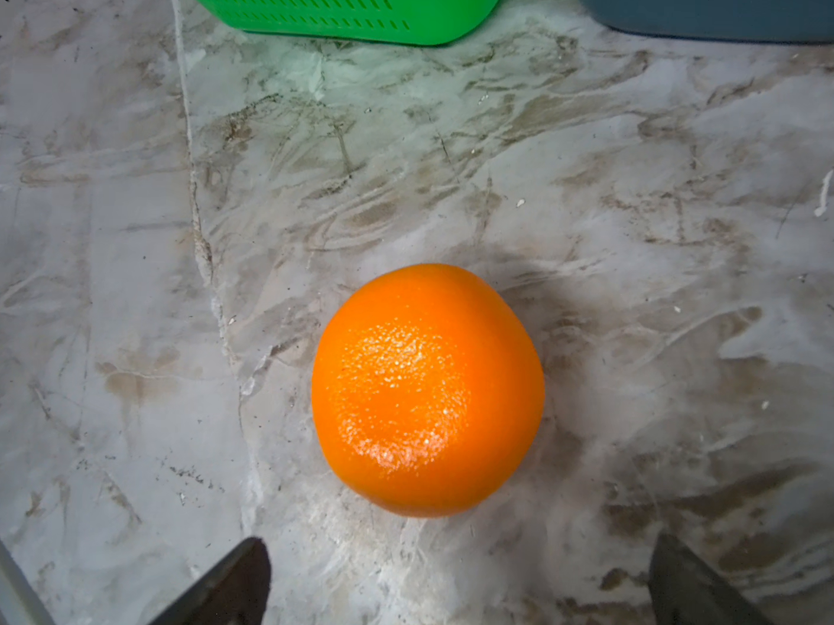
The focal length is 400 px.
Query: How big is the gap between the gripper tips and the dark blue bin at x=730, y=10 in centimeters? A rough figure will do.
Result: 21 centimeters.
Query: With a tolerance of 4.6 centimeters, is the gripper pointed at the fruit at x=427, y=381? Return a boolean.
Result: True
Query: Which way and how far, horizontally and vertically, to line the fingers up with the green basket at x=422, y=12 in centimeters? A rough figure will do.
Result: Left: 2 centimeters, then up: 13 centimeters.
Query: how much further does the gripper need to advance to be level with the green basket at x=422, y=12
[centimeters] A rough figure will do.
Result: 17 centimeters.
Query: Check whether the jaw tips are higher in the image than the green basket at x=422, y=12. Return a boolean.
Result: False.
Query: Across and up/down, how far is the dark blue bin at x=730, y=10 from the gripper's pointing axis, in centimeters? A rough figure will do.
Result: Right: 10 centimeters, then up: 12 centimeters.
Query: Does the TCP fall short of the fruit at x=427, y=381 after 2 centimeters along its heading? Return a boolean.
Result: True
